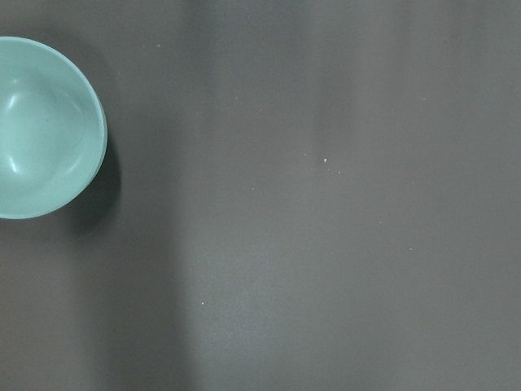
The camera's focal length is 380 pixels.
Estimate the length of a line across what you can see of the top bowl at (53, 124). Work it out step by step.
Real span ≈ 12.0 cm
Opposite edges: (53, 50), (53, 209)
Span in the image = 209 − 50 = 159 px
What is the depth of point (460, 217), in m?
0.37
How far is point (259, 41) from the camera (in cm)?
34.4
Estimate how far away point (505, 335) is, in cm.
38.7
